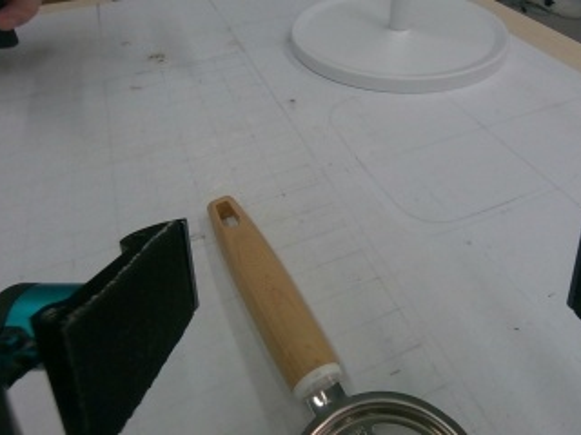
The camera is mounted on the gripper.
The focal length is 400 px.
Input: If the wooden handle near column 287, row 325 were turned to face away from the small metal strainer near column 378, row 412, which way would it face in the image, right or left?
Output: Left.
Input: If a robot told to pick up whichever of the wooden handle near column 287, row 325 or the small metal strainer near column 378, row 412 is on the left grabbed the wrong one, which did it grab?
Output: The small metal strainer.
